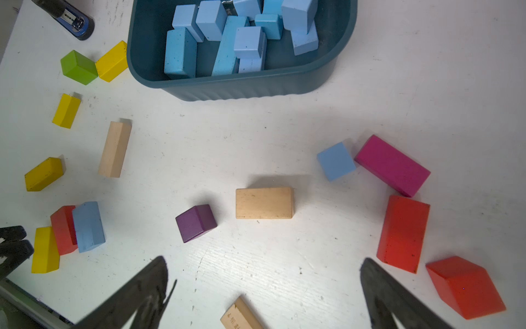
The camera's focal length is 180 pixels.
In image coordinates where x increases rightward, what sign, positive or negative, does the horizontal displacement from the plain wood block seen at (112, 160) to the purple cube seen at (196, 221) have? Positive.
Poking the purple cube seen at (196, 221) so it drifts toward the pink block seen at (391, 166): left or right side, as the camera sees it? Left.
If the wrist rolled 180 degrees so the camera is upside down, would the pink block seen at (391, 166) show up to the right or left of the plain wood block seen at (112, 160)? Left.
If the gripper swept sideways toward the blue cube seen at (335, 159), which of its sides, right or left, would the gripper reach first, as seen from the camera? Left.
